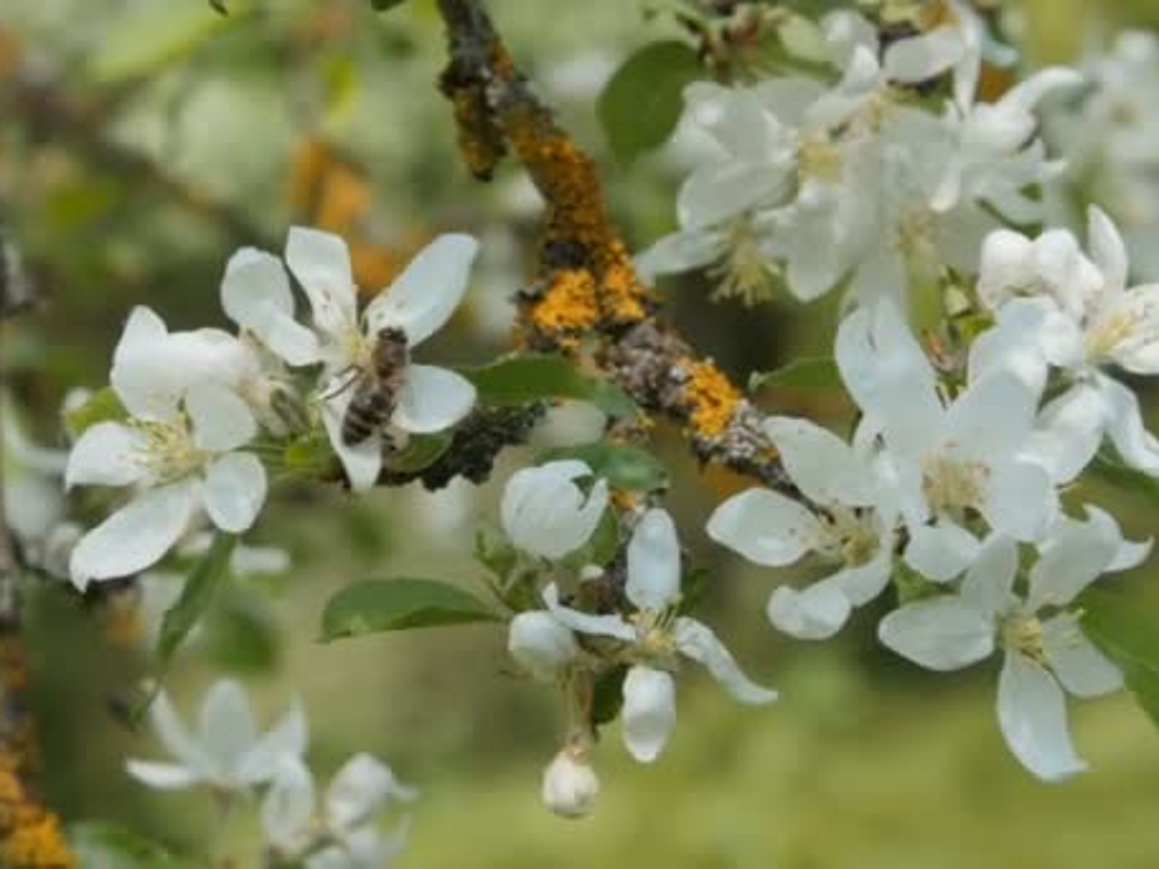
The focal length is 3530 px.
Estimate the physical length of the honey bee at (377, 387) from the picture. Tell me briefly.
The physical length of the honey bee at (377, 387) comes to roughly 14 millimeters.
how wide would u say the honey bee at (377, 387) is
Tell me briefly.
To fit around the honey bee at (377, 387), the fingers should spread 5 millimeters.
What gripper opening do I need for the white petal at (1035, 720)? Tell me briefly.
The span of the white petal at (1035, 720) from edge to edge is 7 millimeters.
